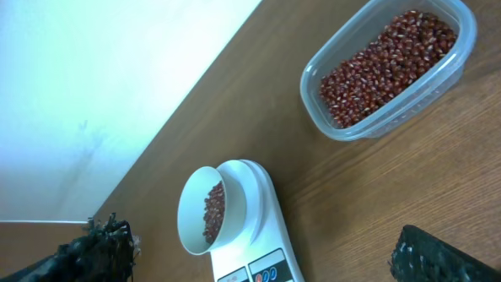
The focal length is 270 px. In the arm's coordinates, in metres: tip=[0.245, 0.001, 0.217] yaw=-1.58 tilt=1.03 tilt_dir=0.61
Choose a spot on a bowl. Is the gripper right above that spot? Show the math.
Bowl: pixel (207, 177)
Where the gripper would land: (441, 237)
Offset right in the image ≈ -0.290 m
Offset up in the image ≈ 0.084 m
Image right, in the arm's axes = (cos(yaw), sin(yaw)) = (cos(-1.58), sin(-1.58)) = (-0.009, -1.000)
Image up, in the arm's axes = (-sin(yaw), cos(yaw)) = (1.000, -0.009)
Move = offset right * image right + offset up * image up = -0.290 * (-0.009, -1.000) + 0.084 * (1.000, -0.009) = (0.087, 0.289) m
Target = tip + move = (0.245, 0.001) + (0.087, 0.289) = (0.332, 0.290) m
Distance to move = sqrt(0.087^2 + 0.289^2) = 0.302 m
Lined up (within 0.02 m)? 0.302 >= 0.02, so no
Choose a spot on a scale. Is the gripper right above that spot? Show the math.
Scale: pixel (254, 263)
Where the gripper would land: (441, 237)
Offset right in the image ≈ -0.227 m
Offset up in the image ≈ -0.034 m
Image right, in the arm's axes = (cos(yaw), sin(yaw)) = (cos(-1.58), sin(-1.58)) = (-0.009, -1.000)
Image up, in the arm's axes = (-sin(yaw), cos(yaw)) = (1.000, -0.009)
Move = offset right * image right + offset up * image up = -0.227 * (-0.009, -1.000) + (-0.034) * (1.000, -0.009) = (-0.032, 0.227) m
Target = tip + move = (0.245, 0.001) + (-0.032, 0.227) = (0.213, 0.228) m
Distance to move = sqrt((-0.032)^2 + 0.227^2) = 0.229 m
Lined up (within 0.02 m)? 0.229 >= 0.02, so no
